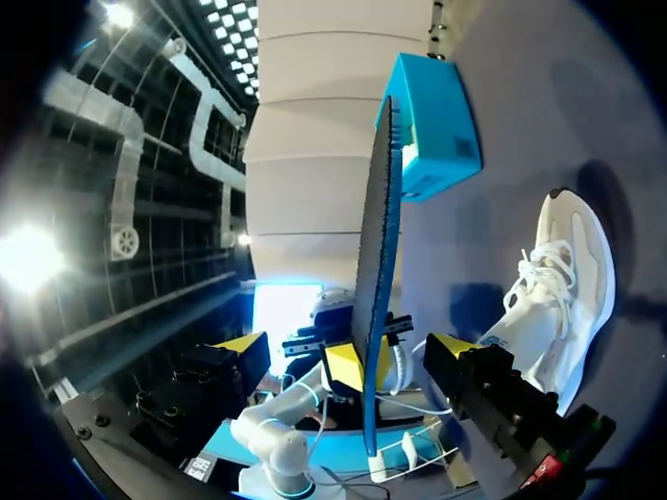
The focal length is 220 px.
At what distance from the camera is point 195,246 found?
509.4cm

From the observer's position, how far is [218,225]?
5913 millimetres

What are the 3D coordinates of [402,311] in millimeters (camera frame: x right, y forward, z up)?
(241, 934, -247)

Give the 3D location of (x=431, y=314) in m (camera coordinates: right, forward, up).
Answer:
(0.252, 0.614, -0.175)

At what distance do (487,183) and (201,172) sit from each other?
6.80m

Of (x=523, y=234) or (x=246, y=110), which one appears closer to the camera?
(x=523, y=234)

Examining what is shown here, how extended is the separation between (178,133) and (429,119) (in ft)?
20.73

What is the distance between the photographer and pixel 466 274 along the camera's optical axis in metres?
0.43

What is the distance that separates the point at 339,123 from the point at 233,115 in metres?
6.19

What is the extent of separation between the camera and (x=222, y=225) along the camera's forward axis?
6.08 meters

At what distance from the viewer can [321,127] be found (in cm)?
173.1

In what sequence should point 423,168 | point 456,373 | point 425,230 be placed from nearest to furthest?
1. point 456,373
2. point 423,168
3. point 425,230

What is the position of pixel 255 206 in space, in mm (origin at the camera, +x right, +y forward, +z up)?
(-844, 1838, 452)

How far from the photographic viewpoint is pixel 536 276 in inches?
5.98

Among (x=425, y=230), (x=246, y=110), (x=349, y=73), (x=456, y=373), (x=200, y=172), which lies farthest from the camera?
(x=246, y=110)

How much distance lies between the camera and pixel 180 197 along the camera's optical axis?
4.37 metres

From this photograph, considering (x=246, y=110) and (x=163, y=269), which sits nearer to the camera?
(x=163, y=269)

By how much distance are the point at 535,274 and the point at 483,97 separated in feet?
1.18

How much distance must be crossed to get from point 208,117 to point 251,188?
5.45 meters

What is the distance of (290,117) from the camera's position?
1746 millimetres

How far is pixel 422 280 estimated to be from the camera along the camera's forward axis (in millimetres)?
703

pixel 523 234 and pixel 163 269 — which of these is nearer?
pixel 523 234

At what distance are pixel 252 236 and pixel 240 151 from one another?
6.03 metres
